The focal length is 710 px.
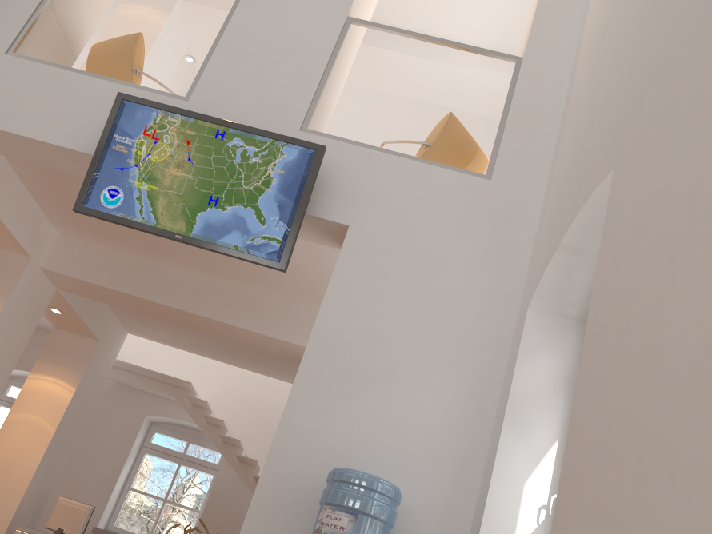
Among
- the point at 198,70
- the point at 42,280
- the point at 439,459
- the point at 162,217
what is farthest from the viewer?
the point at 42,280

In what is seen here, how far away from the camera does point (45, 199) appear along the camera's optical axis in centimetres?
647

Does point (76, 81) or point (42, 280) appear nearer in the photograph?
point (76, 81)

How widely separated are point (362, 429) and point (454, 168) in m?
1.83

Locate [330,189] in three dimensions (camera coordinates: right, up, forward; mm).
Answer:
(-162, 498, 4540)

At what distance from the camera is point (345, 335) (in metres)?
4.09

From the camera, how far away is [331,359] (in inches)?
158

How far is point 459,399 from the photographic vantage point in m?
3.94

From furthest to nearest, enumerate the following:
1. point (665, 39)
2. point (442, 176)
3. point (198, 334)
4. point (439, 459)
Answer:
point (198, 334)
point (442, 176)
point (439, 459)
point (665, 39)

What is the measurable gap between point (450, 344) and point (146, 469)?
938 cm

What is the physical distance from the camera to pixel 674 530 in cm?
128

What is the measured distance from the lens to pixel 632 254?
210 cm

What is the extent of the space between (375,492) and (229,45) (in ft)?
10.9

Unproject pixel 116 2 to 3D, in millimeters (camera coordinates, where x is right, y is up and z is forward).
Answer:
(-1779, 1962, 5258)

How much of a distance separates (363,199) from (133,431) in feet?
23.3

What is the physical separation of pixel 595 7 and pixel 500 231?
5.44 feet

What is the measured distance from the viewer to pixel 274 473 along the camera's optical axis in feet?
12.2

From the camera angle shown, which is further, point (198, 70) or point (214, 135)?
point (198, 70)

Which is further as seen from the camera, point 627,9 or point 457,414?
point 457,414

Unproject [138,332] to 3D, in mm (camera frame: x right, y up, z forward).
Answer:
(-2908, -880, 9379)

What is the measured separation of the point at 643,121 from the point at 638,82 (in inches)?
13.2

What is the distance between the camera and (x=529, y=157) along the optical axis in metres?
4.70

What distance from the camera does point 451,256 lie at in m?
4.35
